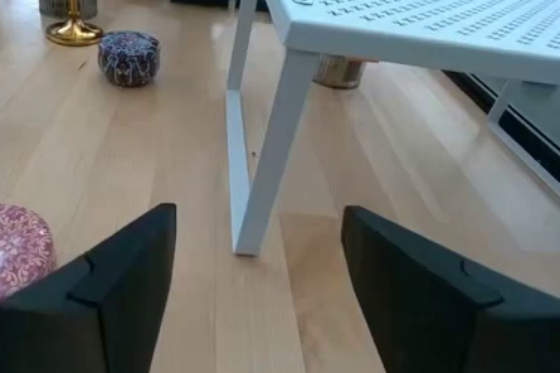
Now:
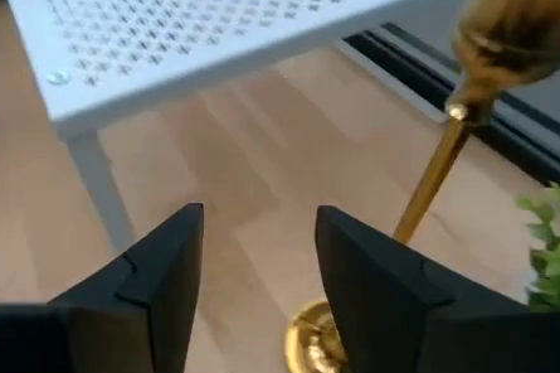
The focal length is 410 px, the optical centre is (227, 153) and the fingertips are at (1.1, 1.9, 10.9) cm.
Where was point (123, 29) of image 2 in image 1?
out of view
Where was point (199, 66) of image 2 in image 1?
[434, 39]
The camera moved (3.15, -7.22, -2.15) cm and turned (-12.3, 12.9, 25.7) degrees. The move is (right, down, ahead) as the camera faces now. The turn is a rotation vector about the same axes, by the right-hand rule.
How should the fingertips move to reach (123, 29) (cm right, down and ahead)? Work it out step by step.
In image 1: out of view, so can't triangulate
Depth by eye: about 21.9 cm
Right of the camera = (x - centre x) * depth / focal length = (123 - 227) * 21.9 / 410 = -5.6 cm
Down from the camera = (y - centre y) * depth / focal length = (29 - 153) * 21.9 / 410 = -6.6 cm
Offset = (right, down, depth) - fingertips = (-5.6, -6.6, 21.9) - (1.1, 1.9, 10.9) = (-6.7, -8.5, 11.0) cm
If I closed now, would that point be between the fingertips? no
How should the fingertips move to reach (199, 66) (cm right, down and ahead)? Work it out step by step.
In image 1: (434, 39)
Lens distortion: small
Corrected for the turn = (434, 39) rotated by (12.3, -12.9, -25.7) degrees = (257, -113)
Parallax in y = -113 - 66 = -179 px
Pixels from centre = -113 - 153 = -266 px
Depth = (focal length * move down - pixels from centre * move ahead) / parallax = (410 * (-7.22) - (-266) * (-2.15)) / (-179) = (-2960.2 - 571.9) / (-179) = -3532.1 / (-179) = 19.7 cm
Right of the camera = (x - centre x) * depth / focal length = (199 - 227) * 19.7 / 410 = -1.3 cm
Down from the camera = (y - centre y) * depth / focal length = (66 - 153) * 19.7 / 410 = -4.2 cm
Offset = (right, down, depth) - fingertips = (-1.3, -4.2, 19.7) - (1.1, 1.9, 10.9) = (-2.4, -6.1, 8.8) cm
If I closed now, would that point be between the fingertips? no
